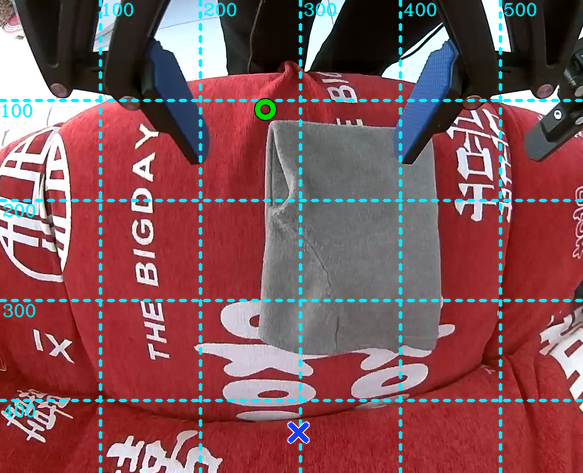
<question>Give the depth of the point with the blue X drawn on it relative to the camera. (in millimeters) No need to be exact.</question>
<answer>346 mm</answer>
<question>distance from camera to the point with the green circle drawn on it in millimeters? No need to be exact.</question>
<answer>332 mm</answer>
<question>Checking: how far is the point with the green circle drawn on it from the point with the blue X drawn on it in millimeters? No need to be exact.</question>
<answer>458 mm</answer>
